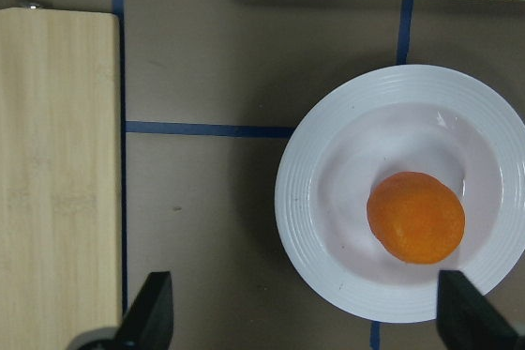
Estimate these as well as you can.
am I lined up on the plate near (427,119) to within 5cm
no
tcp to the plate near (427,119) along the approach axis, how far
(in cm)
21.1cm
